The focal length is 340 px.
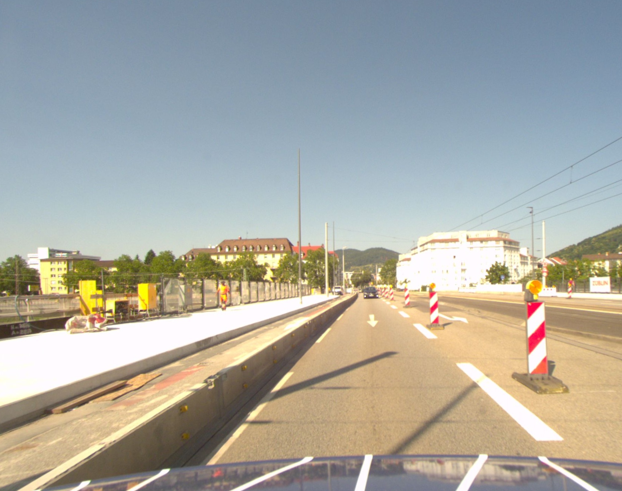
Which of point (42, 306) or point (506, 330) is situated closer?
point (506, 330)

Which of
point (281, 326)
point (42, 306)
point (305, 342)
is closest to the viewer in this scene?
point (305, 342)

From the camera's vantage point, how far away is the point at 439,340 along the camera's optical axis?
909cm

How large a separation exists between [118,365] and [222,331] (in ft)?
15.6

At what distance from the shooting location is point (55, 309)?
1294cm

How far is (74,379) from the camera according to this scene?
6.34m

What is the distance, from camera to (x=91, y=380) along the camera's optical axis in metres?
6.25

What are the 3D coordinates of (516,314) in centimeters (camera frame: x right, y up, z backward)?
(866, -281, -1275)

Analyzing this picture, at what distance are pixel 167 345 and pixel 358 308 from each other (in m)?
14.6

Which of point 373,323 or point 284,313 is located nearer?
point 373,323

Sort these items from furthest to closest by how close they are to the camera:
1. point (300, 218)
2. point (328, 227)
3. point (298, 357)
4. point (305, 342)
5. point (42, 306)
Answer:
point (328, 227), point (300, 218), point (42, 306), point (305, 342), point (298, 357)

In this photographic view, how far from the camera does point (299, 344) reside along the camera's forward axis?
8347mm

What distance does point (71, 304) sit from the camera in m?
13.5

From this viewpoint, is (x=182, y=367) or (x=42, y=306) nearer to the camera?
(x=182, y=367)

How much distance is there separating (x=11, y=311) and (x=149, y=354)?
19.4ft

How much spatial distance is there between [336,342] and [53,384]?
5.95 metres

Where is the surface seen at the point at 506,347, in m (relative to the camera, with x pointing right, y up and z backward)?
(4.63, -2.38, -7.11)

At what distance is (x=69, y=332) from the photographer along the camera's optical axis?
11.2 m

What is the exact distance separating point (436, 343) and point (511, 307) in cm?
1100

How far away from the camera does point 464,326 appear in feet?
36.1

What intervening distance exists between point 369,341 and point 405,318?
5.84 metres

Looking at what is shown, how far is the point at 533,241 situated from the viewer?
43151 millimetres

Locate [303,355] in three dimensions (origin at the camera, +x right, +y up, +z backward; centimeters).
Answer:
(-14, -259, -790)
